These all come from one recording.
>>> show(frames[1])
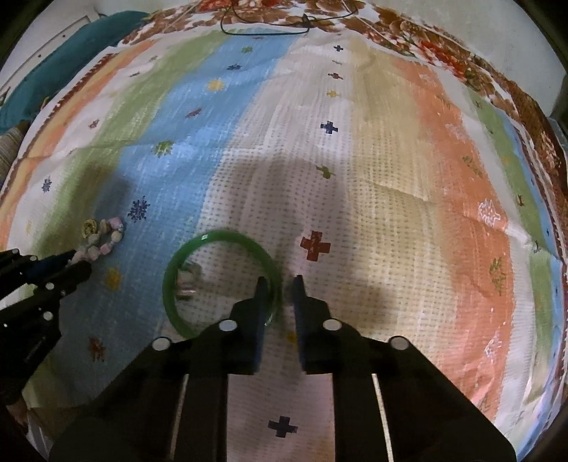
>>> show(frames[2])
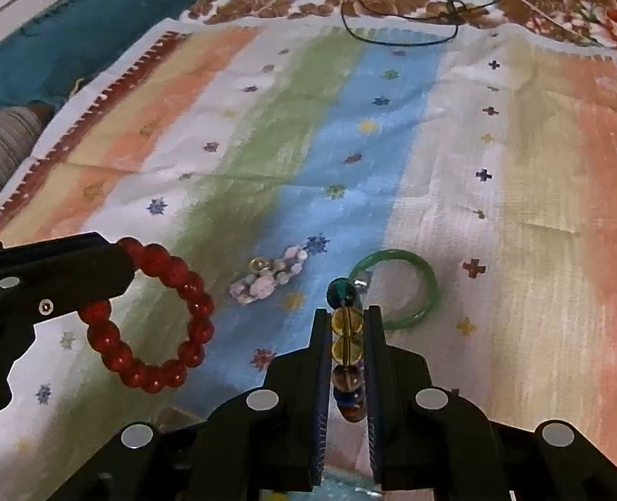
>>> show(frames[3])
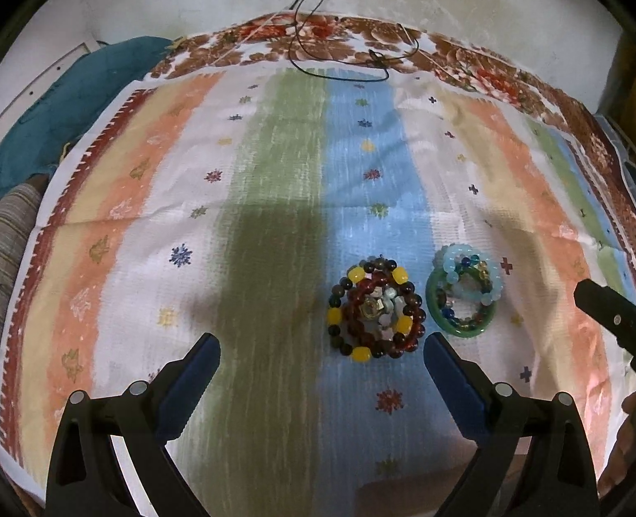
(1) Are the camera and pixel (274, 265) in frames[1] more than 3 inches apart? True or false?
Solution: true
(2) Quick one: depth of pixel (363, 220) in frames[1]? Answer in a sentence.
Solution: Pixel (363, 220) in frames[1] sits about 5.6 inches away.
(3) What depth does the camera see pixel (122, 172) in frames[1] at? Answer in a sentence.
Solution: It's 6.2 inches away.
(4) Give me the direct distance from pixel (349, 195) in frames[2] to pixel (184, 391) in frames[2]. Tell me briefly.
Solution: Just about 9.3 inches.
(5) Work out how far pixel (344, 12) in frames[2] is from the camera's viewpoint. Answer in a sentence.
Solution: It's roughly 26.4 inches from the lens.
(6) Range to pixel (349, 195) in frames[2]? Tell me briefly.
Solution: Maybe 15.3 inches.
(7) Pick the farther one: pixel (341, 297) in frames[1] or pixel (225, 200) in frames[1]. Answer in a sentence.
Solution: The farther one is pixel (225, 200) in frames[1].
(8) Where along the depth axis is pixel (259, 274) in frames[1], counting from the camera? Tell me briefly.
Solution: Close to 5.0 inches.
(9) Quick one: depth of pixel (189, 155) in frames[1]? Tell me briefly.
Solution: Roughly 6.4 inches from the viewpoint.
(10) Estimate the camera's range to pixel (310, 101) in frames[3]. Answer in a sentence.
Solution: It's 13.9 inches away.
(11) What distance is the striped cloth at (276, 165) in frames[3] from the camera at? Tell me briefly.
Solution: Close to 11.1 inches.
